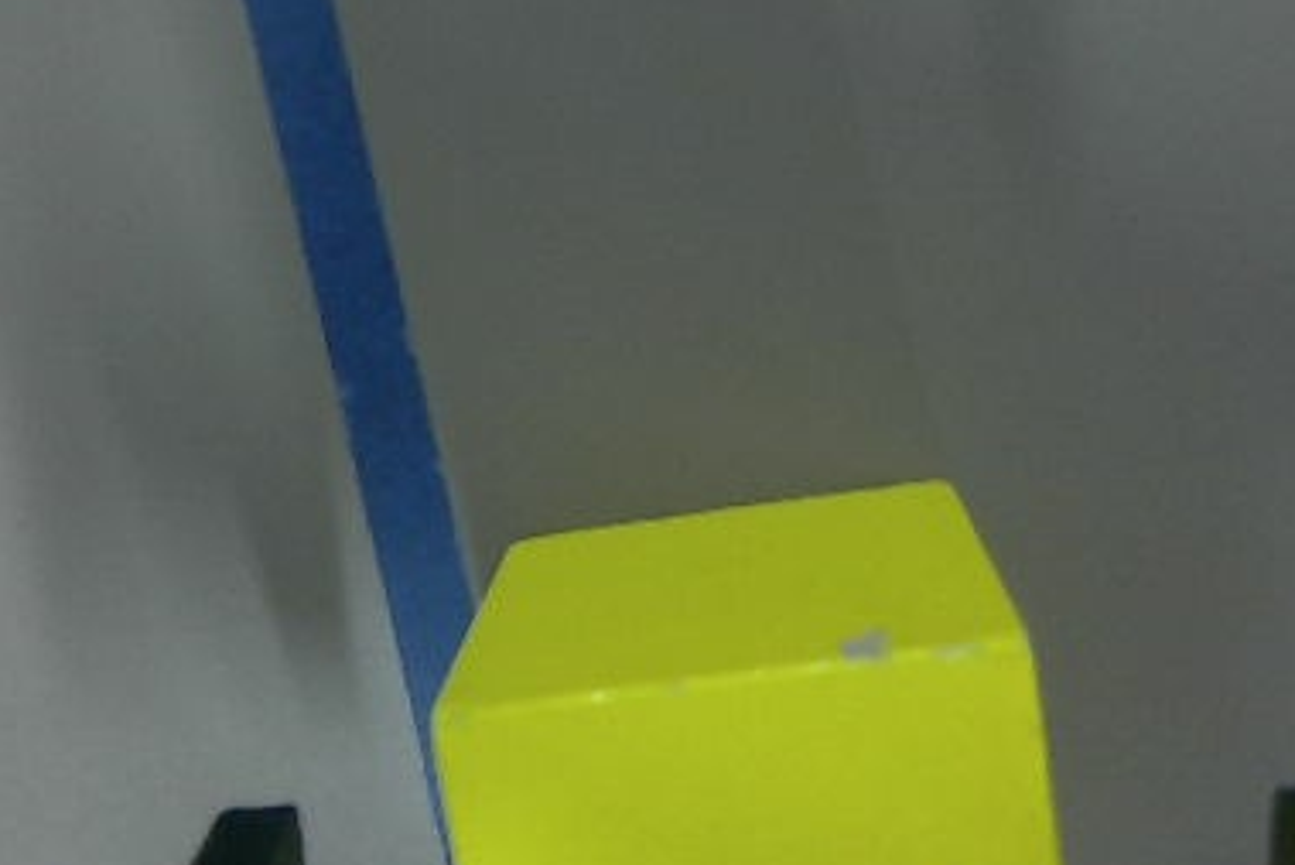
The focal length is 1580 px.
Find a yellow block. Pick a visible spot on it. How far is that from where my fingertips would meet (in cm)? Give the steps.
Where the fingertips would meet: at (777, 834), depth ~ 16.0 cm
Yellow block: at (746, 812), depth ~ 13.3 cm
Forward = object depth - fingertip depth = 13.3 - 16.0 = -2.7 cm
Right of the fingertips ~ -0.5 cm
Down from the fingertips ~ -1.2 cm
Total distance = sqrt(forward**2 + right**2 + down**2) = sqrt((-2.7)**2 + (-0.5)**2 + (-1.2)**2) = 3.0 cm
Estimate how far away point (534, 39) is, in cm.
17.6
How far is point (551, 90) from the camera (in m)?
0.177
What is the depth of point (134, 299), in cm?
18.2
